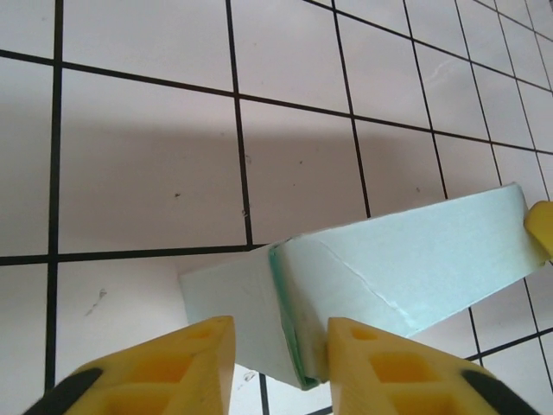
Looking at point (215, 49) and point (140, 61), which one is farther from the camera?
point (215, 49)

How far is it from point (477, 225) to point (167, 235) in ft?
0.488

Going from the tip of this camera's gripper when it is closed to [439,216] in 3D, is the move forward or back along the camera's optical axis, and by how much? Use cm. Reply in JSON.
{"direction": "forward", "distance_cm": 3.9}

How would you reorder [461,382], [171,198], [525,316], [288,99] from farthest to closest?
[525,316] > [288,99] > [171,198] > [461,382]

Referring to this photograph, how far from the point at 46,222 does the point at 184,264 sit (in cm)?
6.7

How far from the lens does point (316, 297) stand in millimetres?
92

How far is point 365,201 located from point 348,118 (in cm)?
6.7

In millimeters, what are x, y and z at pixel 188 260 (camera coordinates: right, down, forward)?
(-47, 28, 185)

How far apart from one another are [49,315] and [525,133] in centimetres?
51.0

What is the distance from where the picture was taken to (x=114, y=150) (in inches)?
7.05

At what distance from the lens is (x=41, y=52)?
173mm

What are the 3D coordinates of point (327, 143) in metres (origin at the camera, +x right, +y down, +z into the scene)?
(0.039, -0.049, 0.253)

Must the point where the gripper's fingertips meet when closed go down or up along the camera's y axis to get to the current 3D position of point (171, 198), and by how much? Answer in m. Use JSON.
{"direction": "up", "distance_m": 0.040}

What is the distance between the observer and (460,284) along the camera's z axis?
0.423 ft

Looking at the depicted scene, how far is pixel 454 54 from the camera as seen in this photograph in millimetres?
377

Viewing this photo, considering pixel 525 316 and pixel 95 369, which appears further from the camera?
pixel 525 316

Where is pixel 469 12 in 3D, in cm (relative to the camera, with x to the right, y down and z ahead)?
(24.1, -24.4, 41.9)

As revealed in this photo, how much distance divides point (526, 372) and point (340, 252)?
1.054ft

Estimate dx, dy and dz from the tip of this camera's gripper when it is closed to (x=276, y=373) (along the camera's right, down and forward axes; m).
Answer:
(-0.001, 0.013, 0.003)

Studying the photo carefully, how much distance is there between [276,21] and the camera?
25.7 cm

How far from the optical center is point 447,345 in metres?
0.265

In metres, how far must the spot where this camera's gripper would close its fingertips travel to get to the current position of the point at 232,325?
0.014

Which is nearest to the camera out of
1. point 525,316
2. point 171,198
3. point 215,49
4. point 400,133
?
point 171,198

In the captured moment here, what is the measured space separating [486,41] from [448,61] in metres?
0.105

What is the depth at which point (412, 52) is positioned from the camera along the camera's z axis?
33.6 centimetres

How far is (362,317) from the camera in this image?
102 mm

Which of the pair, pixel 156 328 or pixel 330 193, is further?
pixel 330 193
